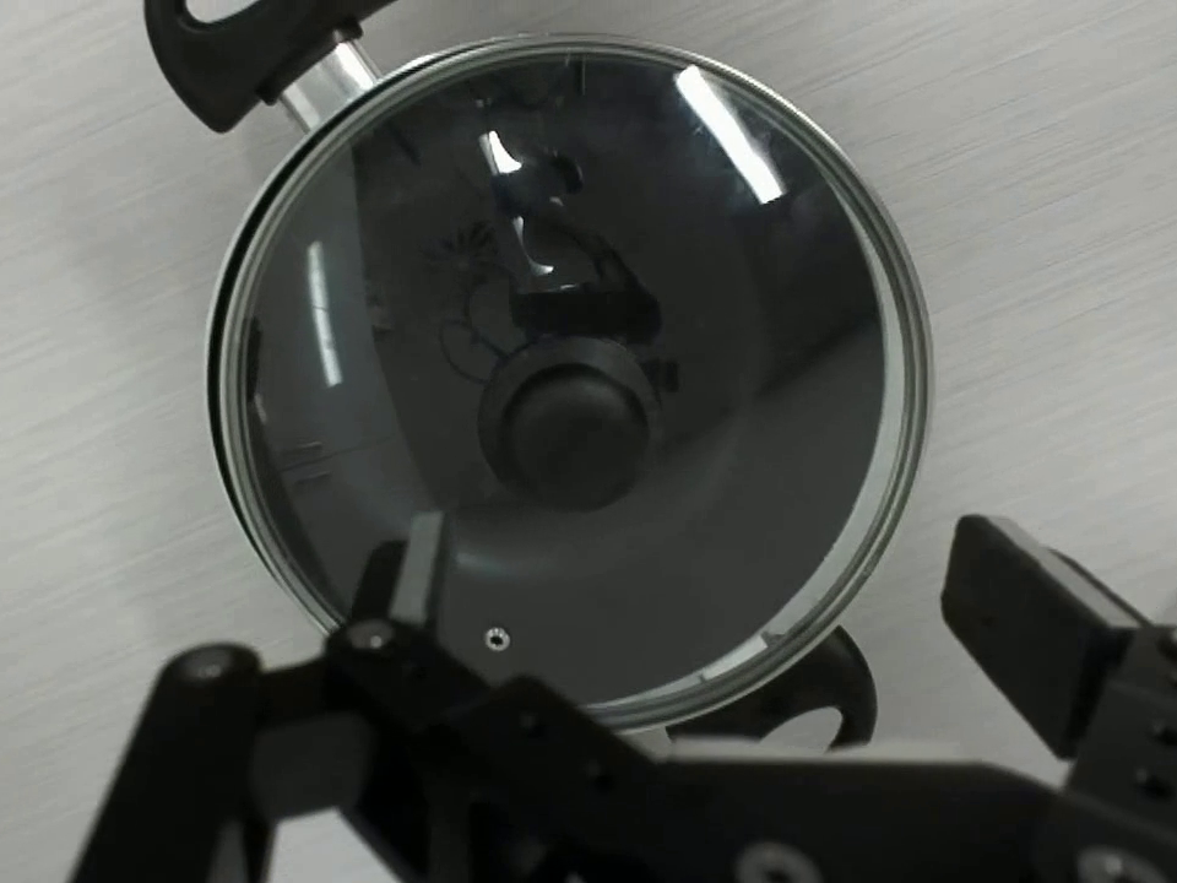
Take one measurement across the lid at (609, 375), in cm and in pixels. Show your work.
Physical size ≈ 24.5 cm
Opposite edges: (237, 248), (911, 479)
Apparent size = √((911 − 237)² + (479 − 248)²) = 712 px
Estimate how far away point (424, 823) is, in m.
0.105
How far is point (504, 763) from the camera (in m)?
0.087
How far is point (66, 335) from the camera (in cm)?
39.8
